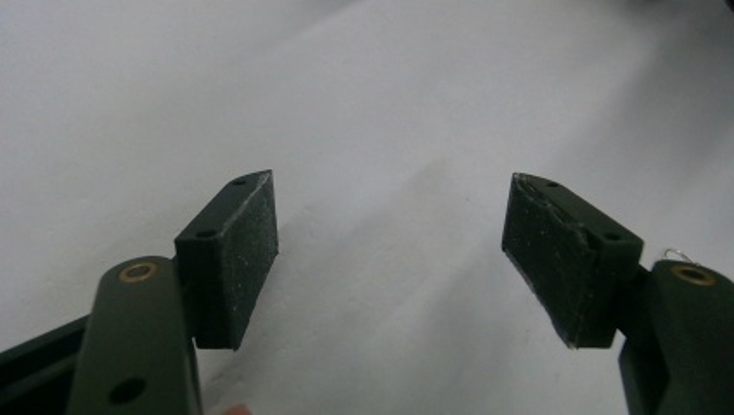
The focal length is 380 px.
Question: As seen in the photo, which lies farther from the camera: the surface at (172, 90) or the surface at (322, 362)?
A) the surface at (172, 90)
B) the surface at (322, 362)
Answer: A

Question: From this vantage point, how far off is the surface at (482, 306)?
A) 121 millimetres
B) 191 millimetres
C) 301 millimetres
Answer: A

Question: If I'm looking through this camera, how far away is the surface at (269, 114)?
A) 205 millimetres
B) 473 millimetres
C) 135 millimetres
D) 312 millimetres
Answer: C

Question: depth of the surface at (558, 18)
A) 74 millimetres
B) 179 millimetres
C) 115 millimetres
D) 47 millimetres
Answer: B

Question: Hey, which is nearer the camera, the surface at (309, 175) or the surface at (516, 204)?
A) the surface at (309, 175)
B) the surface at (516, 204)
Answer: B

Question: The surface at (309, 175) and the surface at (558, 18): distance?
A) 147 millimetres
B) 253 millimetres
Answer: A

